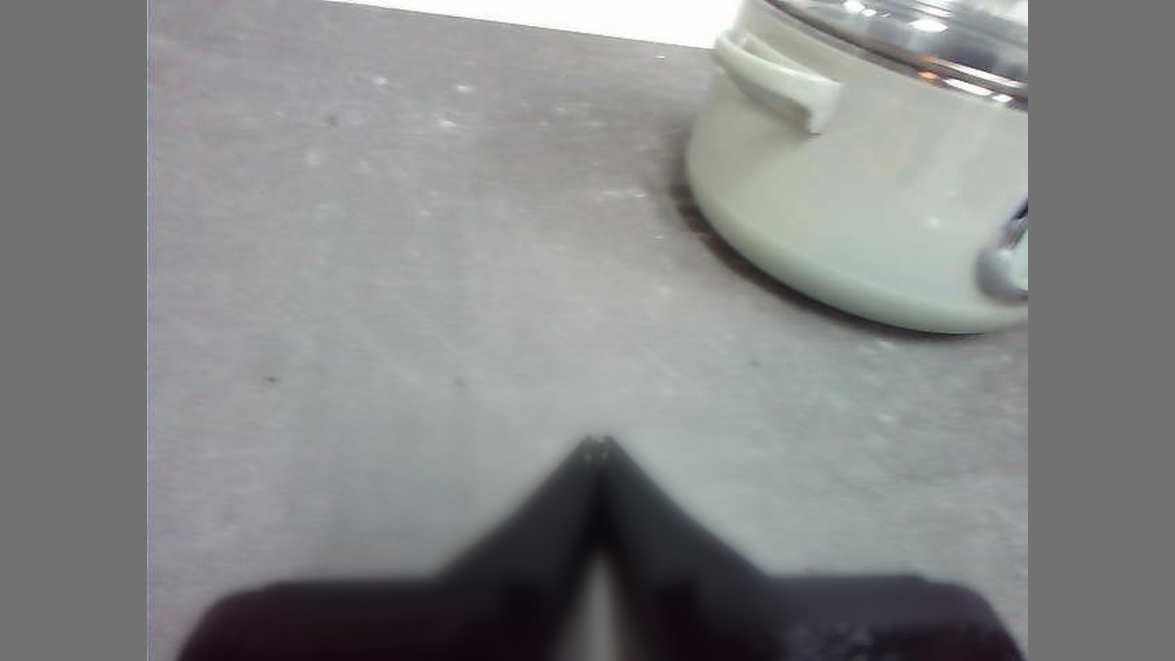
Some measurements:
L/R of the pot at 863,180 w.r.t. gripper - right
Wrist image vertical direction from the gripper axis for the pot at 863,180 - up
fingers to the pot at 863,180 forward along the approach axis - 7.3 inches
